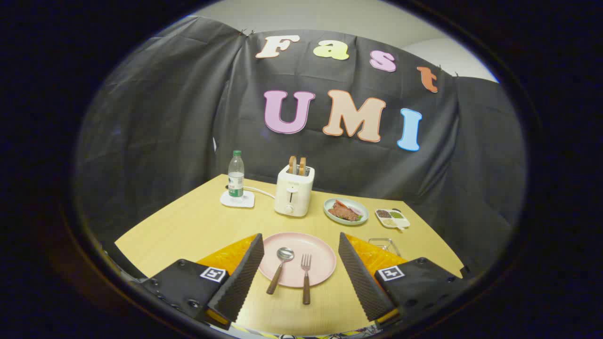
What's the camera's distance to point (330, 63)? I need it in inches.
Close to 26.8 in.
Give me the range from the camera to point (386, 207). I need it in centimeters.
About 72.3 cm from the camera.
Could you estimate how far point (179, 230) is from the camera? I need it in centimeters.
The camera is 32.5 cm from point (179, 230).
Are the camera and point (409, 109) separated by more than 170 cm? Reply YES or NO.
NO
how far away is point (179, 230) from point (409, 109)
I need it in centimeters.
My estimate is 128.5 cm.
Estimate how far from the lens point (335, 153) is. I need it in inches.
Point (335, 153) sits about 33.2 in away.
